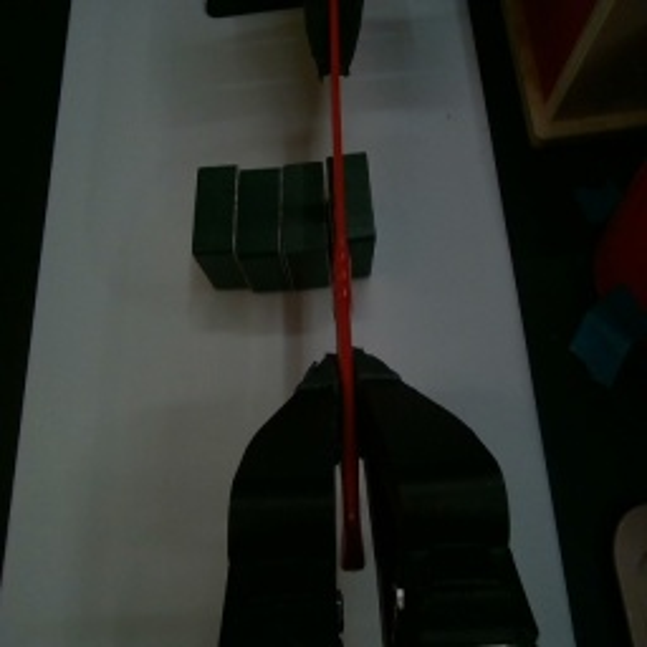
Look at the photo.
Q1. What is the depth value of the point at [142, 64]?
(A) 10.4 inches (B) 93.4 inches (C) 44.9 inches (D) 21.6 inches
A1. A

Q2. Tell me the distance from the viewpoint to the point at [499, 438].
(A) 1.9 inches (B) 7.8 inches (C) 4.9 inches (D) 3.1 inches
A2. B

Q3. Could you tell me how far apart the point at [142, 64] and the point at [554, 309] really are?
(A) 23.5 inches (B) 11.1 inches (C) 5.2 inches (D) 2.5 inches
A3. B

